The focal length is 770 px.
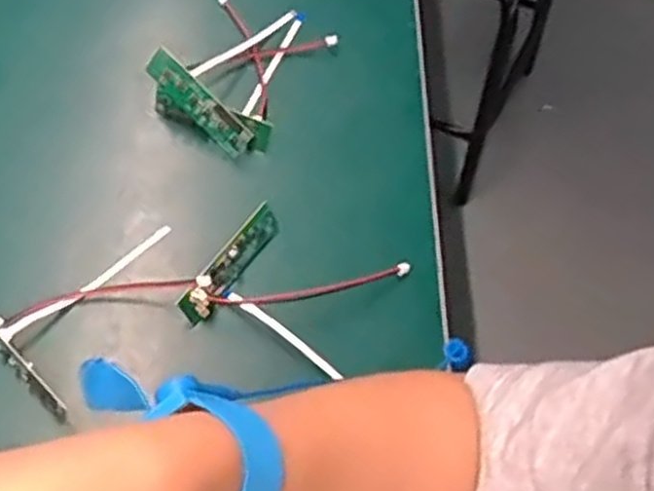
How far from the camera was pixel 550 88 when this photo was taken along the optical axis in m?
1.519

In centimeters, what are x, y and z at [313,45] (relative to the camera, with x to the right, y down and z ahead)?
(-1.2, -14.0, 54.3)

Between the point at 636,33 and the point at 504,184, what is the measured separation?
38.9cm

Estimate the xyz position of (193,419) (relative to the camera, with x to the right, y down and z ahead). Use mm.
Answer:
(-42, 54, 238)

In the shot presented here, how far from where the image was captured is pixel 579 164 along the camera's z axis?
61.51 inches

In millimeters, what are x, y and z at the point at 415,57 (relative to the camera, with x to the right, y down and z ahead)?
(57, -130, 552)

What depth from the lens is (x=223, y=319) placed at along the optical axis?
44.8 cm

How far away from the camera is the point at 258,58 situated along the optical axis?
1.763ft

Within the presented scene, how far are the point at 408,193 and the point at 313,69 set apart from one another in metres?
0.116

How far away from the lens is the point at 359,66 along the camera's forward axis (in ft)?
1.805

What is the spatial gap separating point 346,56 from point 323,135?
68 mm

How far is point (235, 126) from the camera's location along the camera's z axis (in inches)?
19.26

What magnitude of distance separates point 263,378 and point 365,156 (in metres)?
0.165

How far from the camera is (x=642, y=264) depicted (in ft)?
5.236

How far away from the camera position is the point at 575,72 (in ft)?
5.063

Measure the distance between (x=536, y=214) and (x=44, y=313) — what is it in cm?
128.5

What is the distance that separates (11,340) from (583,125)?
4.422ft

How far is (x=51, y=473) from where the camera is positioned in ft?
0.623
